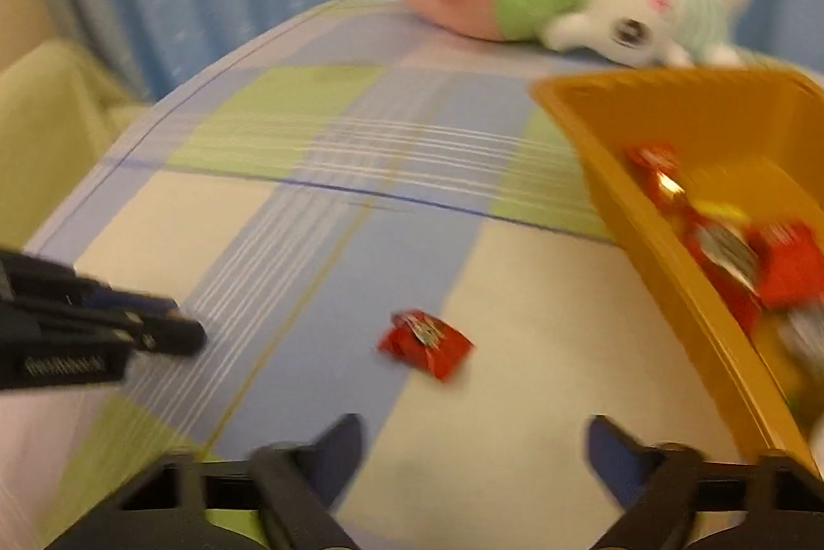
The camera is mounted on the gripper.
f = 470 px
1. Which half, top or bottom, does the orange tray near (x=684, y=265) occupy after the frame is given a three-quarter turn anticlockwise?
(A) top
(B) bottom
(B)
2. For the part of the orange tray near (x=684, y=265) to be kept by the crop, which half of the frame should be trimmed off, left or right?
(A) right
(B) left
(B)
